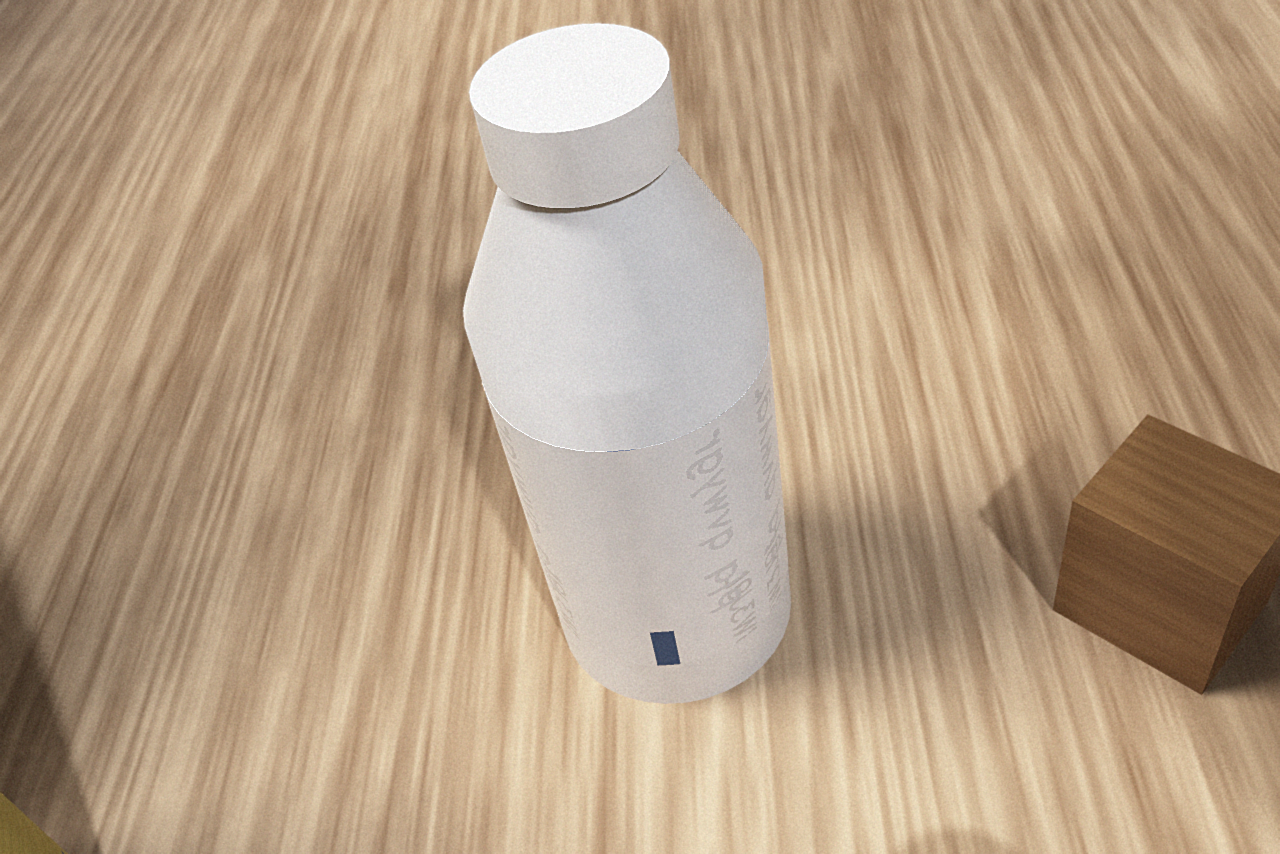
> Between the block located at (1172, 551) and the bottle located at (628, 368), which is further from where the shot was taken?
The block is more distant.
> is pixel (775, 638) closer than 100 mm to the camera
no
> How far is pixel (550, 247) to the block located at (1172, 551) in mm?
Around 128 mm, point to point.
> As seen in the photo, which lies farther from the camera: pixel (655, 311) or pixel (1069, 96)?
Pixel (1069, 96) is deeper.
> please estimate depth for pixel (665, 850)
(Unit: mm)
It's about 237 mm away.
> How far from the camera would you say pixel (550, 247) is in mm?
Somewhere near 185 mm.
